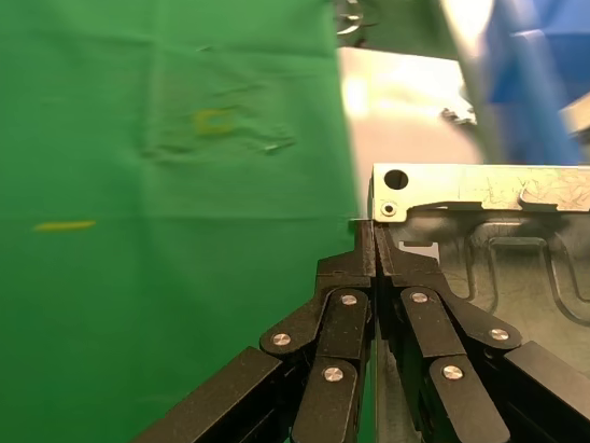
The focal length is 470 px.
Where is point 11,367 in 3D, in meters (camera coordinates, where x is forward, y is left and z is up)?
(0.433, 0.245, -0.127)

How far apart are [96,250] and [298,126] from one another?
279 millimetres

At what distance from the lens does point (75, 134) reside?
1.814ft

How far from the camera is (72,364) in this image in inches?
17.35

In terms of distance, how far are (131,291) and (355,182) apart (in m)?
0.284

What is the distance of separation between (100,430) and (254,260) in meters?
0.209

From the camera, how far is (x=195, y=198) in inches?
21.23

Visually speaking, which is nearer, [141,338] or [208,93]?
[141,338]

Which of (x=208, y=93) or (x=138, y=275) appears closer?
(x=138, y=275)

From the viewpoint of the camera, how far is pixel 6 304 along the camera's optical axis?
1.501 ft

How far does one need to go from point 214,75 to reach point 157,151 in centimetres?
13.8

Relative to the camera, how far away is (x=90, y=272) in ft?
1.584

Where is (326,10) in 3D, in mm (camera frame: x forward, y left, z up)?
(726, -50, 324)

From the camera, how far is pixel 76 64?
0.599 meters

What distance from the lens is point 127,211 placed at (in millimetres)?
519

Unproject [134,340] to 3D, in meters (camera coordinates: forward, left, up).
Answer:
(0.458, 0.150, -0.112)

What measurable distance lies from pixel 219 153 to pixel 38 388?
0.298 metres

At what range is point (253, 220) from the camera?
1.765 ft

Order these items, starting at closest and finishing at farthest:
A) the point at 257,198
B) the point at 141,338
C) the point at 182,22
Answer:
the point at 141,338, the point at 257,198, the point at 182,22

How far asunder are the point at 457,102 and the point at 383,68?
0.480 feet

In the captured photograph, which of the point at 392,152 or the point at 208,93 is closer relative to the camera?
the point at 208,93

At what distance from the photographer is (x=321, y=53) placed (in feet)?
2.233

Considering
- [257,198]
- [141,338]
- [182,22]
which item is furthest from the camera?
[182,22]
